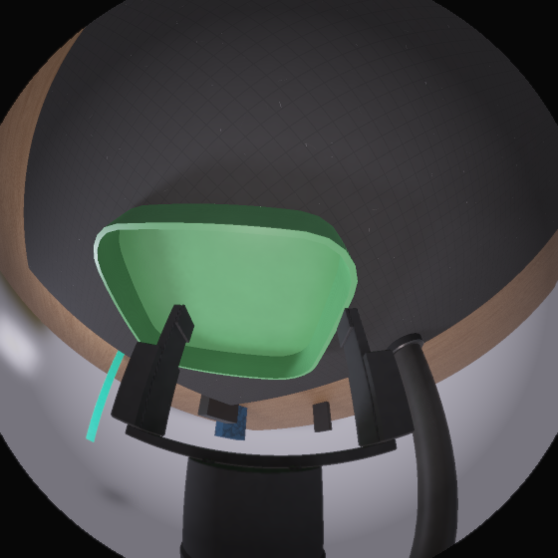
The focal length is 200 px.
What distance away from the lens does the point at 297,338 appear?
1.068 ft

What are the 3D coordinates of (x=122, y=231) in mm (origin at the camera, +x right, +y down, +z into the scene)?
(-205, -62, 196)

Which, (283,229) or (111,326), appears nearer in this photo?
(283,229)

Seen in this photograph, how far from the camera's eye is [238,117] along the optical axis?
0.132m

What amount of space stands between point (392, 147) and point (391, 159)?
0.013 m

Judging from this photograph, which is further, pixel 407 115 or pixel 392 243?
pixel 392 243

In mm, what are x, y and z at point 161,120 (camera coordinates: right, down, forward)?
(-114, -155, 124)

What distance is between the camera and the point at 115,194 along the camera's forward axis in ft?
0.548

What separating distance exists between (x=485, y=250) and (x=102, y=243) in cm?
56.6

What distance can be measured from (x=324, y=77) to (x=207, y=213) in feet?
0.551

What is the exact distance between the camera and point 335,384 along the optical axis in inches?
78.41

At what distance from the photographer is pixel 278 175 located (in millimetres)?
170

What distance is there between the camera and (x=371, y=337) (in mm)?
336

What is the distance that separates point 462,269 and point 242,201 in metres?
0.357

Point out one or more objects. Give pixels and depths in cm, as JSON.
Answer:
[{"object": "bin", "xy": [230, 283], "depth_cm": 25.0}]

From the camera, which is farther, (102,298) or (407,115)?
(102,298)

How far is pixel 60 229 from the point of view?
0.598 ft

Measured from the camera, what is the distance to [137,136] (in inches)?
5.09
